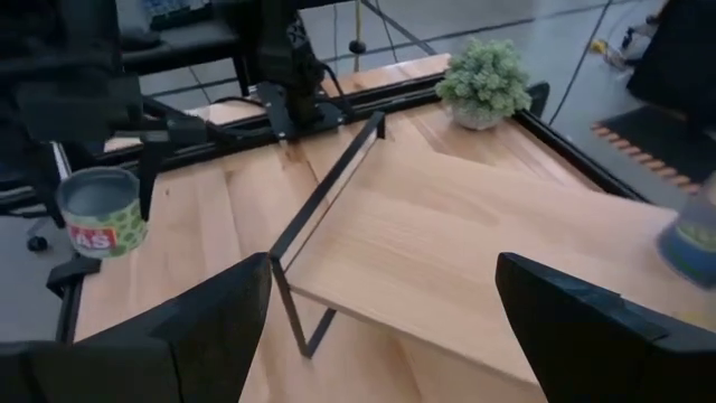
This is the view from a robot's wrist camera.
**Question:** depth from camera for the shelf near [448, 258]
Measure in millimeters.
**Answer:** 292 mm

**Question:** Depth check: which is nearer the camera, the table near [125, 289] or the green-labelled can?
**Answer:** the green-labelled can

